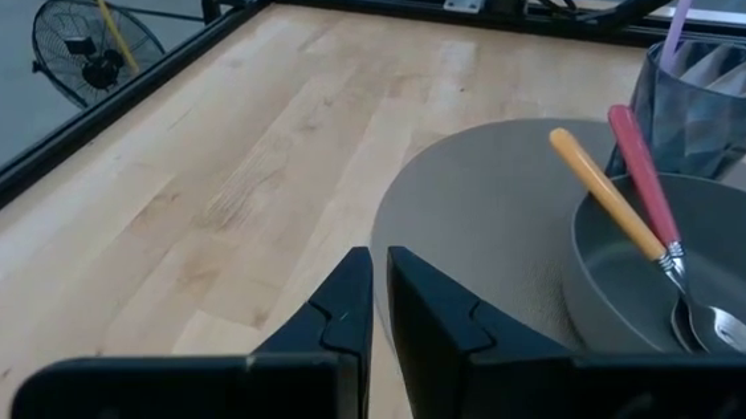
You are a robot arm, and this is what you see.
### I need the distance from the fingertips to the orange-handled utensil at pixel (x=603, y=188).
approx 22.1 centimeters

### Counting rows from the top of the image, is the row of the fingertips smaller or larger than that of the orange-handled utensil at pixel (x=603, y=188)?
larger

